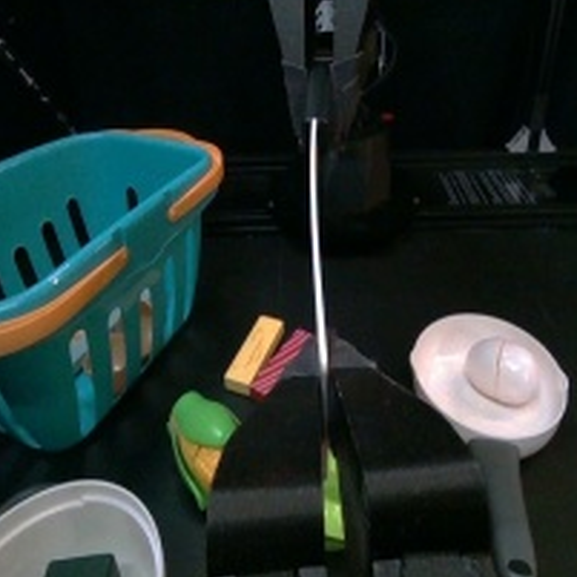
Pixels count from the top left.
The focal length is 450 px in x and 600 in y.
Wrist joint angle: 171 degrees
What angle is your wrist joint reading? 171 degrees
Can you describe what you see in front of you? I see a dark surface with a teal basket with orange trim on the left and a pale pan with a grey handle holding an egg-like object on the right. Between them are a yellow block, a striped pinkish-red block and a green and yellow toy that looks like corn. Part of a white container is at the lower left, and black gripper parts are in the foreground.
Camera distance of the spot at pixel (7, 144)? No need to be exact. about 62 centimetres
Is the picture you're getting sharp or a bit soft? A bit soft
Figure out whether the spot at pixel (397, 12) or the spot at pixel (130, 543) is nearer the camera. the spot at pixel (130, 543)
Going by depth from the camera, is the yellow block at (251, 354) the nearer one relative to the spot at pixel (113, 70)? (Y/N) Y
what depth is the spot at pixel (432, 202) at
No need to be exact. about 60 centimetres
